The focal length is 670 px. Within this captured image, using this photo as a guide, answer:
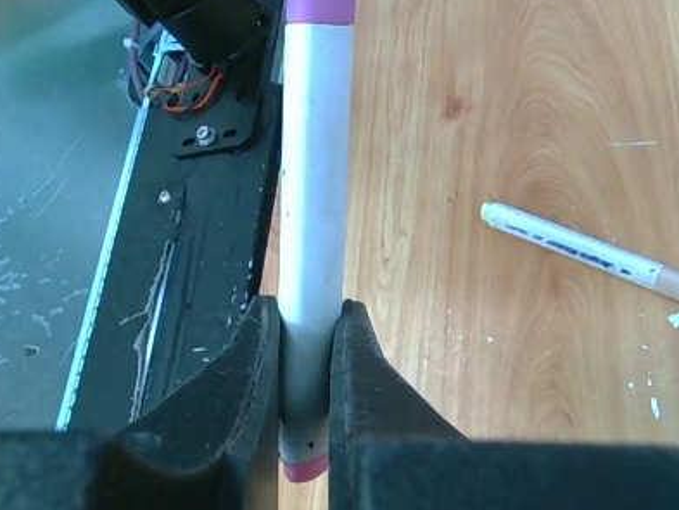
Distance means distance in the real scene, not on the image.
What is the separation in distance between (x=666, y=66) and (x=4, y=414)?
459 mm

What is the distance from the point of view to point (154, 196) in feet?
1.550

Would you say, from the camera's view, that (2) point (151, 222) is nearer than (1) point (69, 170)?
Yes

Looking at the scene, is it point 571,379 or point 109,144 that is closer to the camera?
point 571,379

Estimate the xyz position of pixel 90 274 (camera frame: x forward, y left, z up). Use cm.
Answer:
(47.1, 17.4, -1.3)

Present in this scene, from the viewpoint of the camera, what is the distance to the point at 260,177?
1.439 ft

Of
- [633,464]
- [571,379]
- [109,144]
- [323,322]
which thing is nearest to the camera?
[633,464]

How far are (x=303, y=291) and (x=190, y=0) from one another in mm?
361

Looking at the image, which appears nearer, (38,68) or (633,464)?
(633,464)

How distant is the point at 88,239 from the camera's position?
0.487 m

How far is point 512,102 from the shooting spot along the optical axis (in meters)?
0.379

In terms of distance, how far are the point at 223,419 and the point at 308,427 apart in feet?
0.164

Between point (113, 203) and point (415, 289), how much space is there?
0.821 ft

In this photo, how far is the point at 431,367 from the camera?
1.111 ft

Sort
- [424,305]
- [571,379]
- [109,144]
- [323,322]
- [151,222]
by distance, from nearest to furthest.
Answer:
[323,322], [571,379], [424,305], [151,222], [109,144]

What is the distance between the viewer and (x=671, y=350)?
11.55 inches

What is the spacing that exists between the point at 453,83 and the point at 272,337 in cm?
31.8

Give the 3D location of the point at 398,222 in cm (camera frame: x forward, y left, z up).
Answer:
(38.1, -3.3, 1.9)

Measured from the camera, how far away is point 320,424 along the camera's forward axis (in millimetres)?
81

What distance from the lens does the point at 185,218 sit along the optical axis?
451 millimetres

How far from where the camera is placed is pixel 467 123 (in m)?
0.387

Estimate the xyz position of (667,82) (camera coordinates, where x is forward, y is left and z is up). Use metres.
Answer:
(0.343, -0.170, 0.090)

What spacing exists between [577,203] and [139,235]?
0.287 meters
